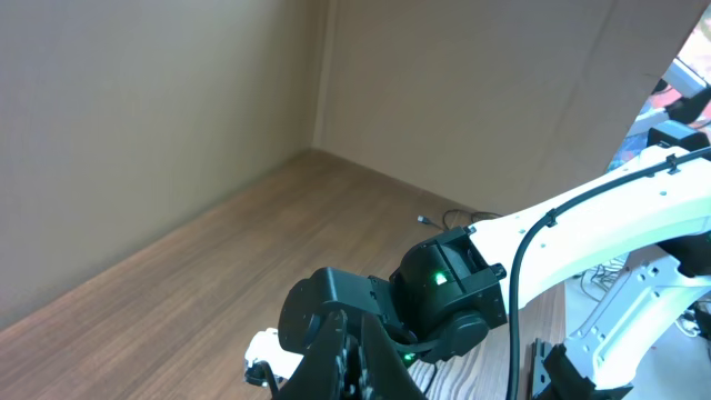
How far apart, point to point, are the spot at pixel (343, 229) and the spot at pixel (88, 147), in mm?
~516 mm
How far apart, point to point, are the spot at pixel (531, 249) and the spot at pixel (622, 191), in mm?
~85 mm
How far apart, point to point, are the spot at pixel (308, 311) and the spot at pixel (619, 377), in mm?
~398 mm
How far is the spot at pixel (308, 311) from where the picture was taken, in mm?
~267 mm
What is the depth value of the spot at pixel (343, 229), in mm?
~861 mm
